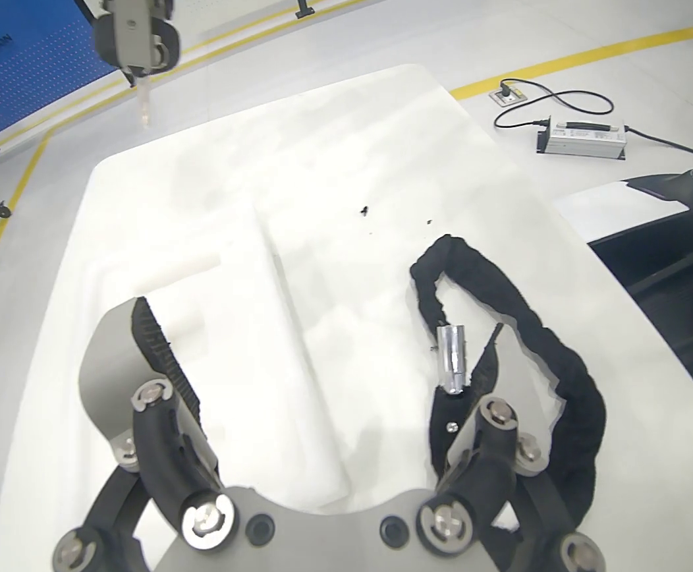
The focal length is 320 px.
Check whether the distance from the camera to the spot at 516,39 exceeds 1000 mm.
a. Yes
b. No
a
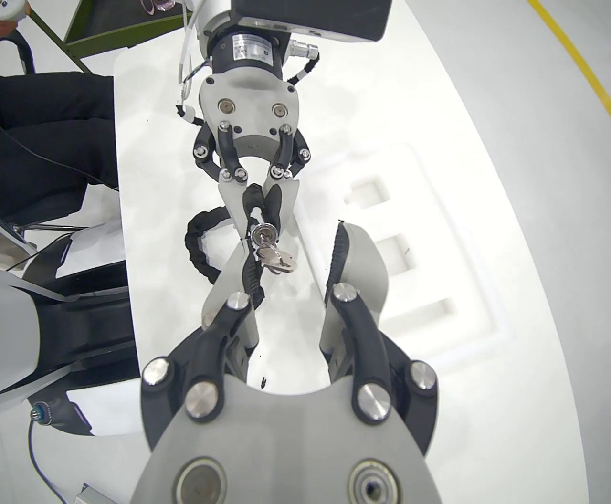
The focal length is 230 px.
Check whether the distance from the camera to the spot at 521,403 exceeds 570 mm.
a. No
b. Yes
a
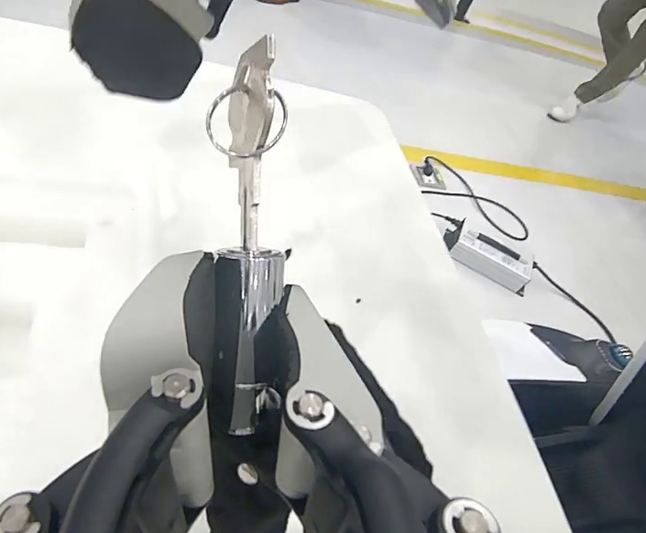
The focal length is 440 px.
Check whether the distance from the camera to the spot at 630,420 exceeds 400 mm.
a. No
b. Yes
b
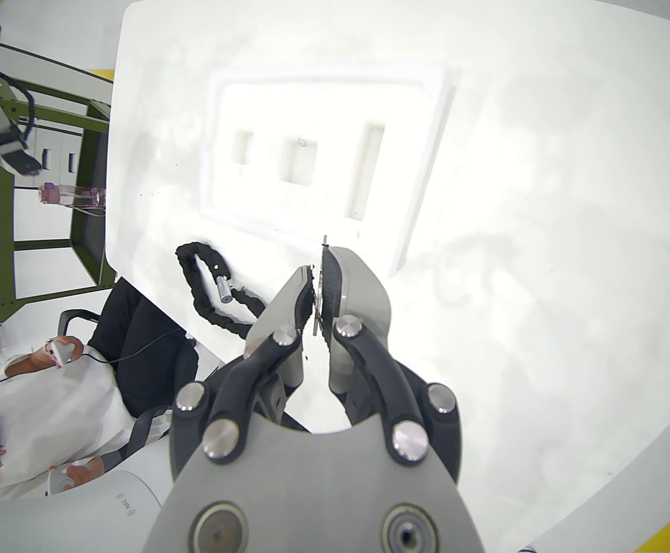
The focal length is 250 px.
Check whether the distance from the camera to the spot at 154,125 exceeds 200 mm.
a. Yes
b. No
a
